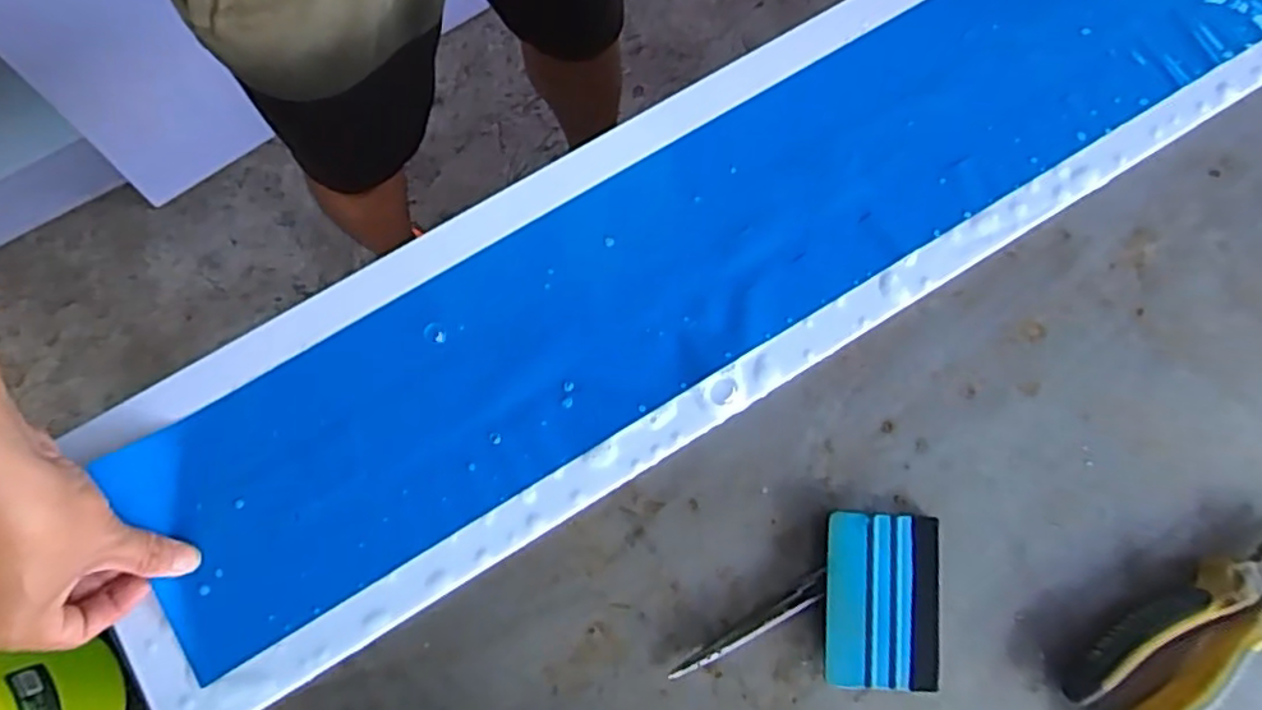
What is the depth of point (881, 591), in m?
0.434
